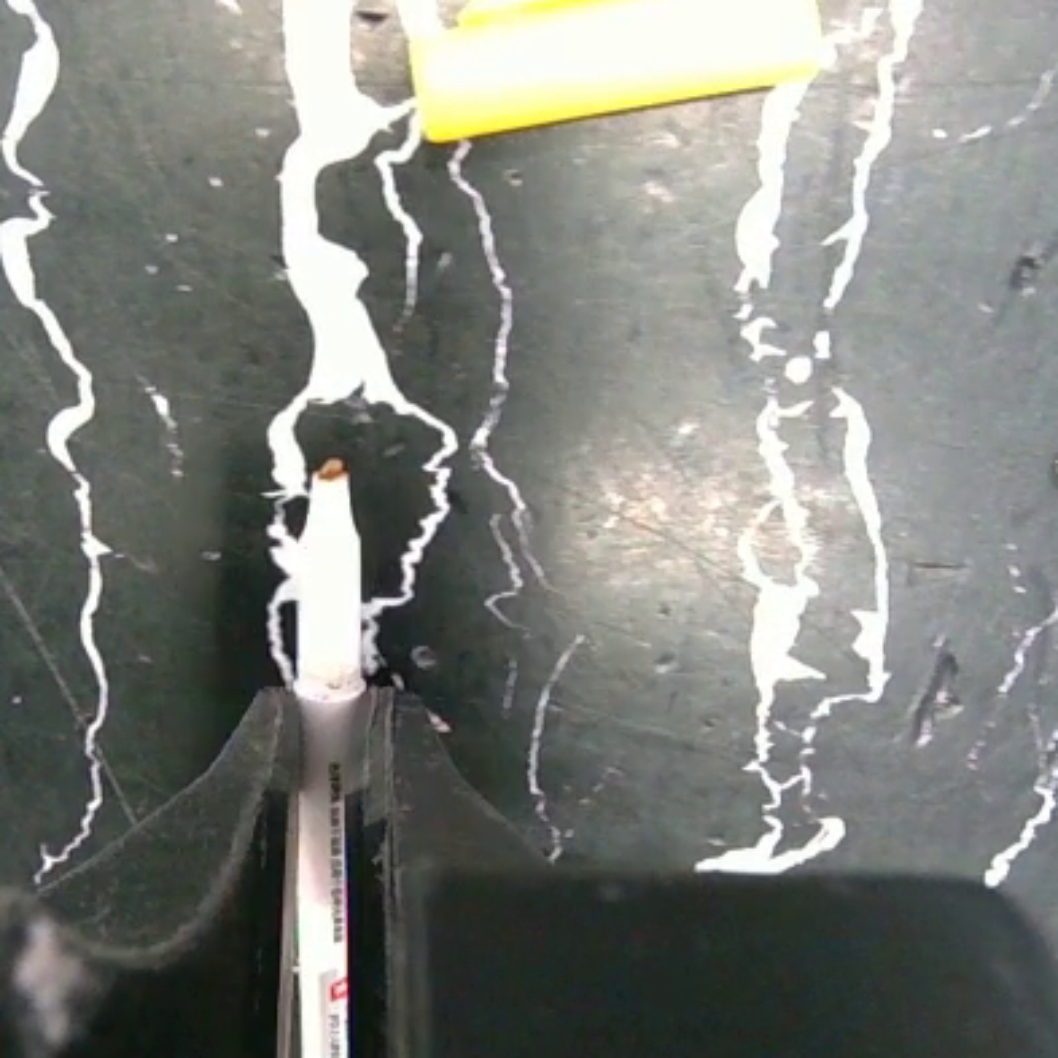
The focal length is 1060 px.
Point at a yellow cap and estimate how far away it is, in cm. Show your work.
Pixel: (712, 20)
Edges: (414, 71), (815, 2)
Apparent span = √((815 − 414)² + (71 − 2)²) = 407 px
True span ≈ 4.2 cm
Distance from the camera = focal length × true span / apparent span = 1060 × 4.2 / 407 = 10.9 cm
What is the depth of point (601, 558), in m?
0.14
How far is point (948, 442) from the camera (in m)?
0.13
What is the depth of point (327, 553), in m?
0.14
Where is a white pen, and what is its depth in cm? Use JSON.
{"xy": [329, 550], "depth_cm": 13.9}
